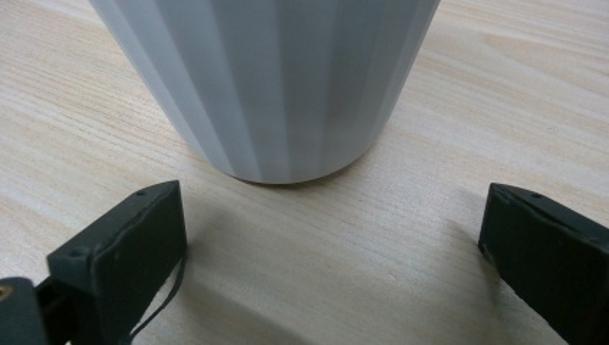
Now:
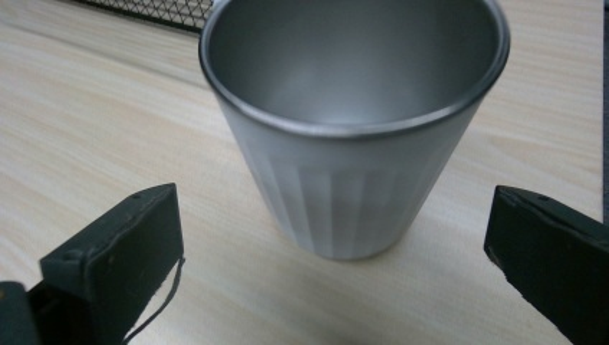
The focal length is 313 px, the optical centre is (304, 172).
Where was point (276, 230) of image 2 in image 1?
[187, 149]
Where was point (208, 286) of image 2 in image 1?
[76, 228]
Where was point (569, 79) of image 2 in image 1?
out of view
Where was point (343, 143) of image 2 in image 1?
moved
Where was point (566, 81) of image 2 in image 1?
out of view
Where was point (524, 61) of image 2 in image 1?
out of view
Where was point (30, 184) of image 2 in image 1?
out of view
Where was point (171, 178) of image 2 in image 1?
[37, 82]
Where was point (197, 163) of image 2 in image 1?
[80, 62]
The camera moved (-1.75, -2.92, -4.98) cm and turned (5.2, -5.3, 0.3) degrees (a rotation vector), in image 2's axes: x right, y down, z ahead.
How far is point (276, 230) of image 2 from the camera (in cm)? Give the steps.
Same point in image 1: (187, 149)
Lens distortion: small
Without the rotation = (187, 149) rotated by (-5.2, 5.3, -0.3) degrees = (219, 178)
Parallax in x = 219 - 276 = -57 px
Pixels from centre = 219 - 304 = -85 px
Depth = (focal length · move right - pixels from centre · move ahead) / parallax = (313 · (-1.75) - (-85) · (-4.98)) / (-57) = (-547.75 - 423.3) / (-57) = -971.05 / (-57) = 17.0 cm
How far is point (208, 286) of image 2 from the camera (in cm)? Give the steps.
Same point in image 1: (76, 228)
Lens distortion: small
Without the rotation = (76, 228) rotated by (-5.2, 5.3, -0.3) degrees = (114, 255)
Parallax in x = 114 - 208 = -94 px
Pixels from centre = 114 - 304 = -190 px
Depth = (focal length · move right - pixels from centre · move ahead) / parallax = (313 · (-1.75) - (-190) · (-4.98)) / (-94) = (-547.75 - 946.2) / (-94) = -1493.95 / (-94) = 15.9 cm
